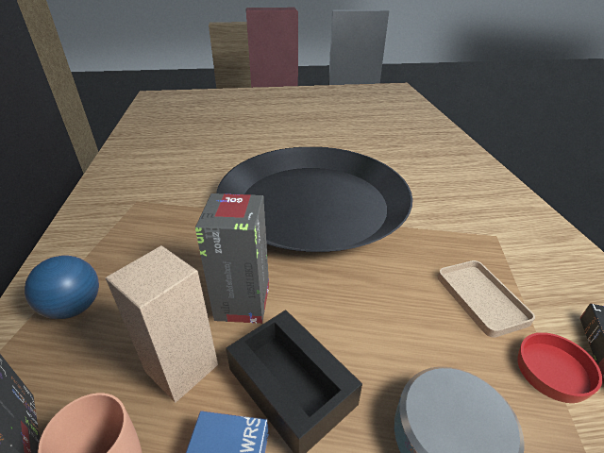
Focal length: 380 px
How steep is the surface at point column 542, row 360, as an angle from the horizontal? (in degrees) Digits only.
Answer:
0
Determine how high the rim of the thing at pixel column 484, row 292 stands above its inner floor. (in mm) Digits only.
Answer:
8
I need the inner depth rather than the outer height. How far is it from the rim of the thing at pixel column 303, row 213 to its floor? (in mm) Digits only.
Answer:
24
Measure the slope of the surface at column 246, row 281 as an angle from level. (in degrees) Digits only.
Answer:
90
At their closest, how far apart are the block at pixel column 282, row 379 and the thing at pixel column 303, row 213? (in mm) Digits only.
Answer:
89
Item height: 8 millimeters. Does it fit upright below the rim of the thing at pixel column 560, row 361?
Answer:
yes
